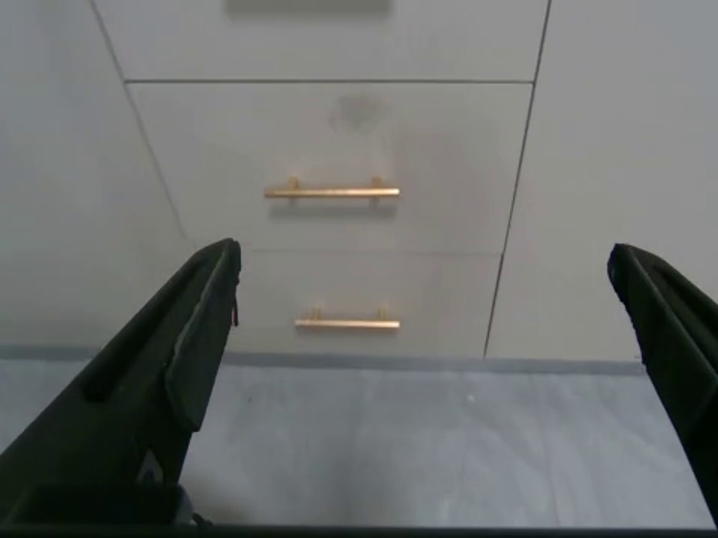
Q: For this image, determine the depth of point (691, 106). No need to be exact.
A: Point (691, 106) sits about 44 centimetres away.
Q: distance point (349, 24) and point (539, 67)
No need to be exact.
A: It comes to 18 centimetres.
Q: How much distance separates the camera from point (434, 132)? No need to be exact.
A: About 49 centimetres.
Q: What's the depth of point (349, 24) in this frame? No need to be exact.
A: Point (349, 24) sits about 42 centimetres away.
